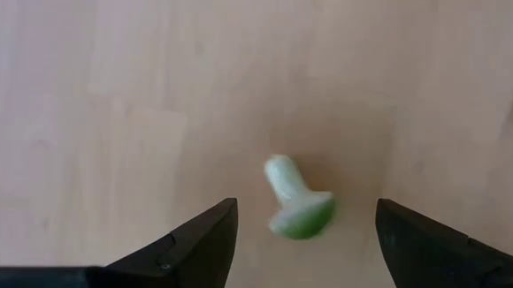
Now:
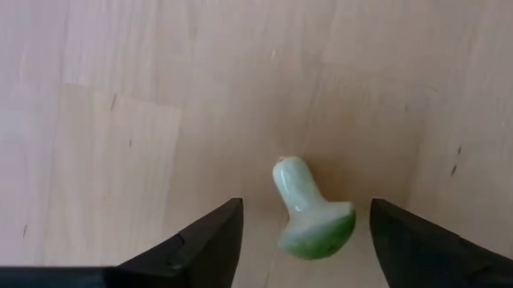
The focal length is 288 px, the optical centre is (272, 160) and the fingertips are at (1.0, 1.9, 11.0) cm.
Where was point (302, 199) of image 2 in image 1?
[290, 189]
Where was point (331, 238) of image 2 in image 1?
[316, 221]
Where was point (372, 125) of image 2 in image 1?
[348, 127]
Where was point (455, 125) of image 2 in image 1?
[415, 127]
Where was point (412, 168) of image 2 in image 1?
[382, 163]
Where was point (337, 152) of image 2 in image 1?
[319, 150]
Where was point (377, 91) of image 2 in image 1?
[351, 99]
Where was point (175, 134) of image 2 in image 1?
[180, 137]
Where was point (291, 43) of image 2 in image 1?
[281, 58]
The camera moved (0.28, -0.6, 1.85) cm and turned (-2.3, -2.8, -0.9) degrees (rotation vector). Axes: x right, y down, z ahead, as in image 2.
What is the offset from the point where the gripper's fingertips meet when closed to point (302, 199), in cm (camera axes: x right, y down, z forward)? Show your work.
Same point in image 1: (290, 189)
Lens distortion: small
With the camera's turn undone = (290, 189) rotated by (2.3, 2.8, 0.9) degrees = (304, 178)
Disparity in y = 178 - 199 = -21 px
Pixels from centre = 178 - 160 = 18 px
Depth = (focal length · move down - pixels from centre · move ahead) / disparity = (288 · (-0.6) - 18 · 1.85) / (-21) = (-172.8 - 33.3) / (-21) = -206.1 / (-21) = 9.8 cm
Right of the camera = (x - centre x) · depth / focal length = (302 - 272) · 9.8 / 288 = 1.0 cm
Down from the camera = (y - centre y) · depth / focal length = (199 - 160) · 9.8 / 288 = 1.3 cm
From the fingertips = (right, down, depth) - fingertips = (1.0, 1.3, 9.8) - (1.0, 1.9, 11.0) = (0.0, -0.6, -1.2) cm
If I closed now, would that point be between the fingertips? yes
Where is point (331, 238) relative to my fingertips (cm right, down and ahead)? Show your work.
Same point in image 1: (316, 221)
Lens distortion: small
With the camera's turn undone = (316, 221) rotated by (2.3, 2.8, 0.9) degrees = (329, 210)
Disparity in y = 210 - 238 = -28 px
Pixels from centre = 210 - 160 = 50 px
Depth = (focal length · move down - pixels from centre · move ahead) / disparity = (288 · (-0.6) - 50 · 1.85) / (-28) = (-172.8 - 92.5) / (-28) = -265.3 / (-28) = 9.5 cm
Right of the camera = (x - centre x) · depth / focal length = (331 - 272) · 9.5 / 288 = 1.9 cm
Down from the camera = (y - centre y) · depth / focal length = (238 - 160) · 9.5 / 288 = 2.6 cm
From the fingertips = (right, down, depth) - fingertips = (1.9, 2.6, 9.5) - (1.0, 1.9, 11.0) = (0.9, 0.7, -1.5) cm
If I closed now, would that point be between the fingertips? yes
